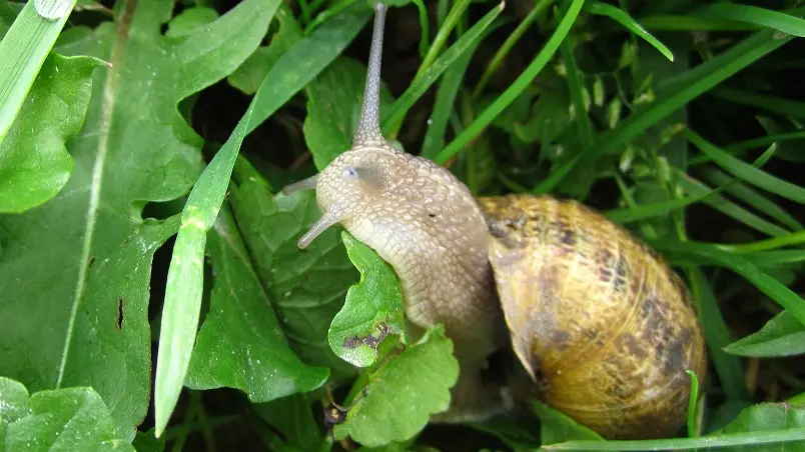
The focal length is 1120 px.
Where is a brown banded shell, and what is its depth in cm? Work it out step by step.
Pixel: (594, 315)
Endpoints: (506, 197), (676, 431)
Size in pixels = √((676 - 506)² + (431 - 197)²) = 289 px
True size ≈ 3.3 cm
Distance from the camera = focal length × true size / size in pixels = 1120 × 3.3 / 289 = 12.8 cm
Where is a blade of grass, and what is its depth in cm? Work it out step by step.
Pixel: (190, 276)
Endpoints: (157, 435), (253, 102)
Size in pixels = √((253 - 157)² + (435 - 102)²) = 347 px
True size ≈ 3.3 cm
Distance from the camera = focal length × true size / size in pixels = 1120 × 3.3 / 347 = 10.7 cm
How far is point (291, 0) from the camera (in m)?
0.136
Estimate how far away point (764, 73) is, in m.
0.144
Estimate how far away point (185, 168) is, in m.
0.126
